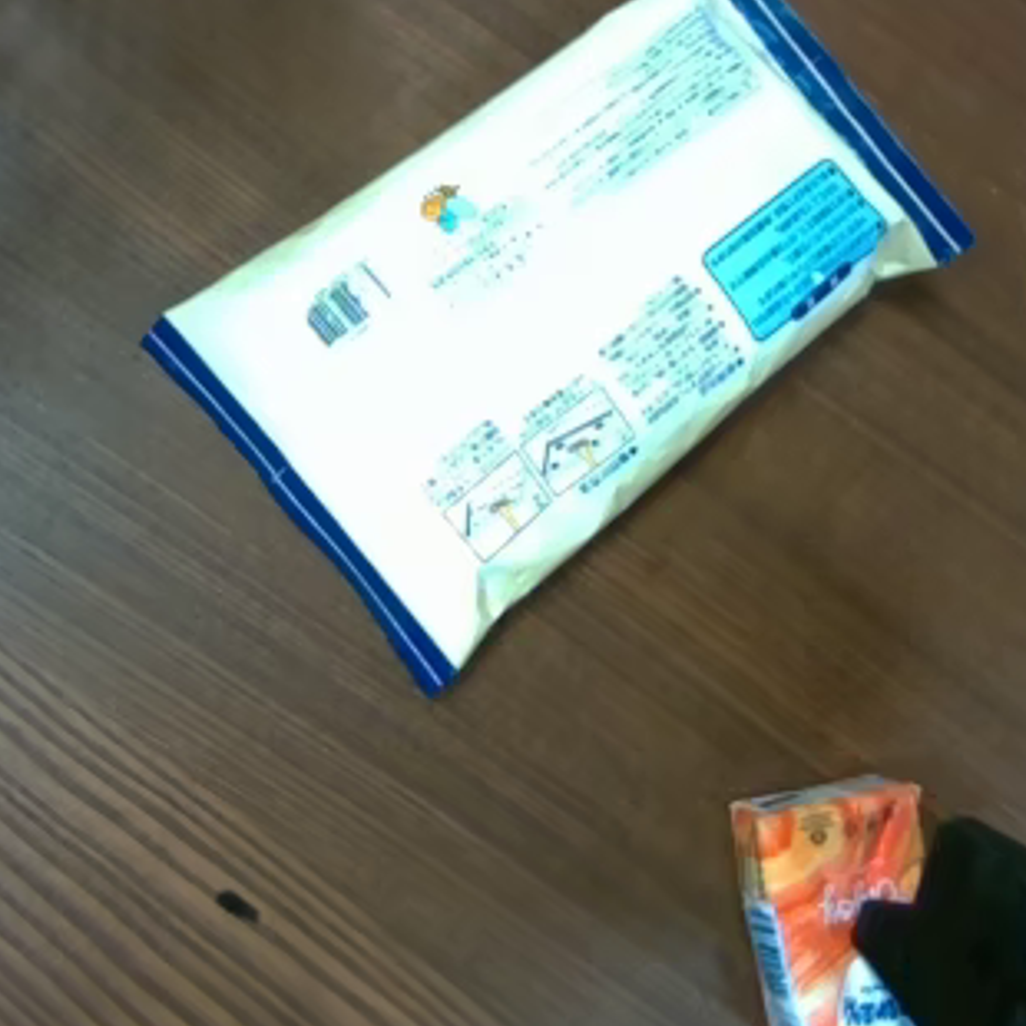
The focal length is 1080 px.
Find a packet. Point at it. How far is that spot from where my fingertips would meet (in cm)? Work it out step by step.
Where the fingertips would meet: at (369, 883), depth ≈ 9.5 cm
Packet: at (471, 355), depth ≈ 32.6 cm
Ahead = object depth - fingertip depth = 32.6 - 9.5 = 23.1 cm
Right of the fingertips ≈ 2.9 cm
Down from the fingertips ≈ -7.9 cm
Total distance = √(ahead² + right² + down²) = √(23.1² + 2.9² + (-7.9)²) = 24.6 cm
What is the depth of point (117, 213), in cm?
34.0
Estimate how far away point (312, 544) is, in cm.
33.2
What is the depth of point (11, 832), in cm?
30.6
